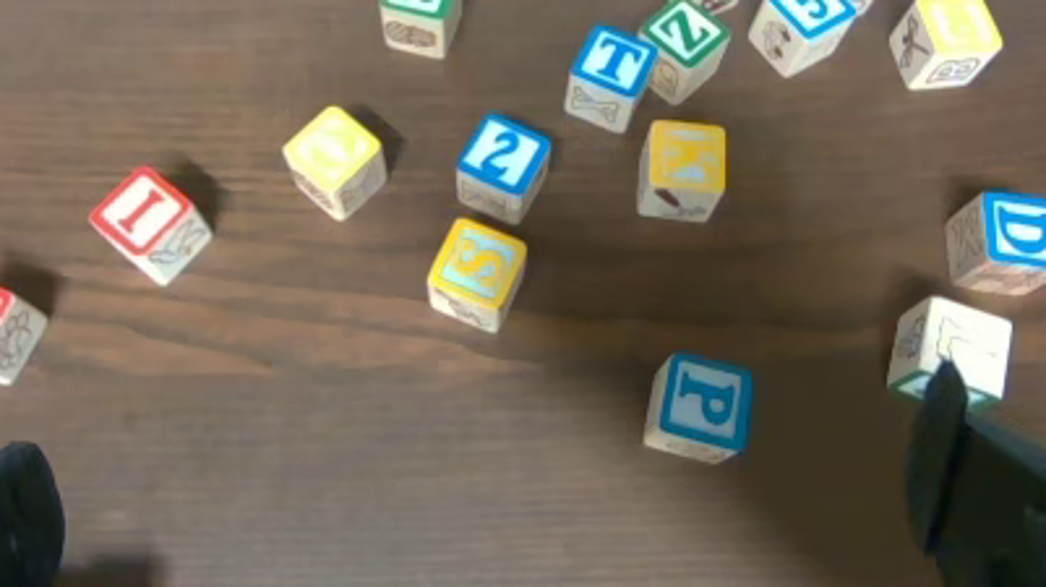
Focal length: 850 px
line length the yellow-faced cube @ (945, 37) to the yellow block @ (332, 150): 27.0 centimetres
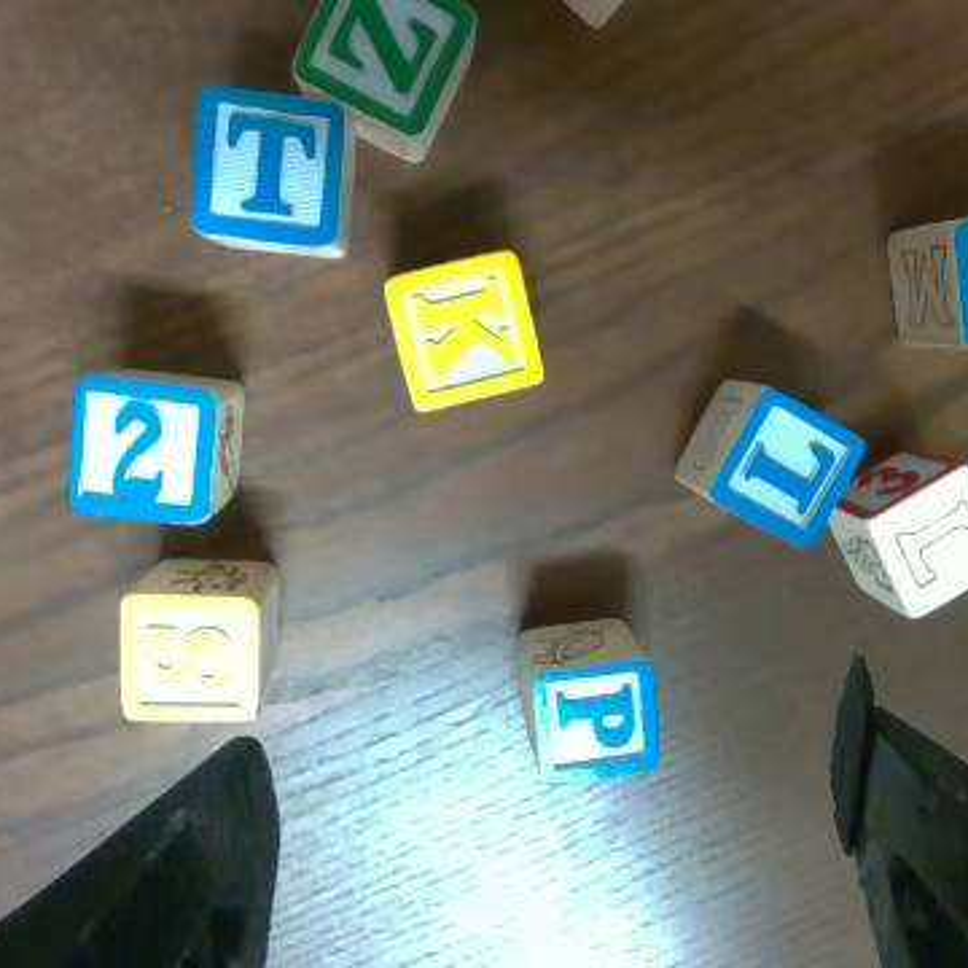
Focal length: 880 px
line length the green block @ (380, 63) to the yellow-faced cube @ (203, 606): 12.5 centimetres
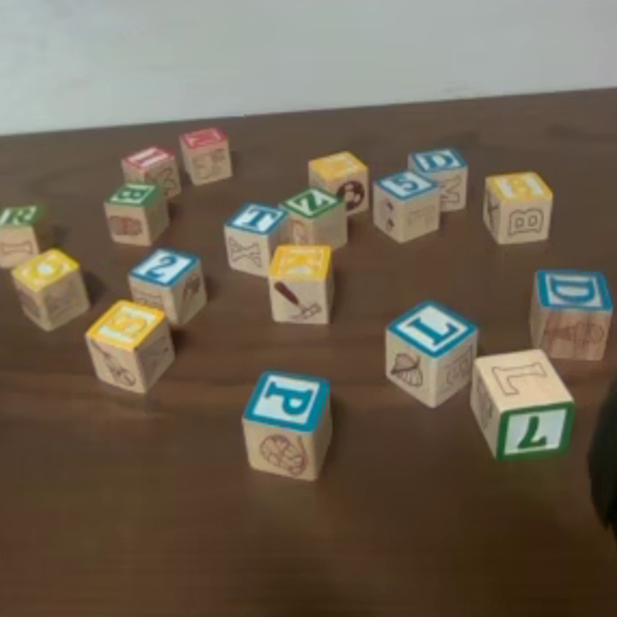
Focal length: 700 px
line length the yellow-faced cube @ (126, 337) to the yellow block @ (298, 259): 9.9 centimetres
